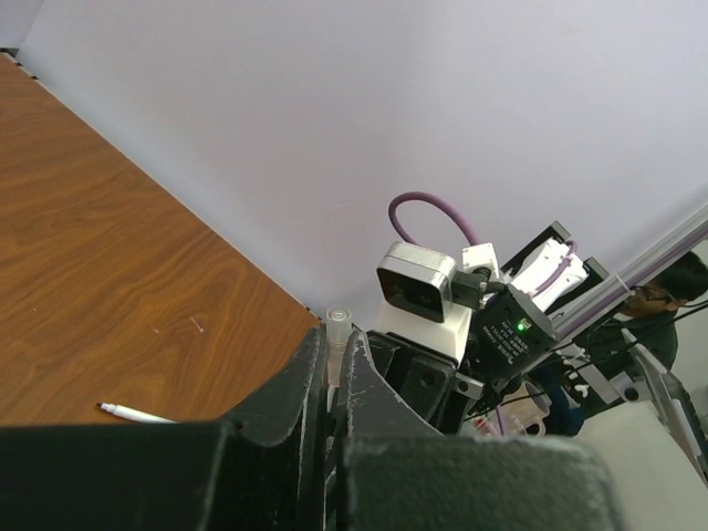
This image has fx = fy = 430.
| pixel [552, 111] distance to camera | 66.4 cm |
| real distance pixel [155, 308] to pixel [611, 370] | 82.0 cm |
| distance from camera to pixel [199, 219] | 74.3 cm |
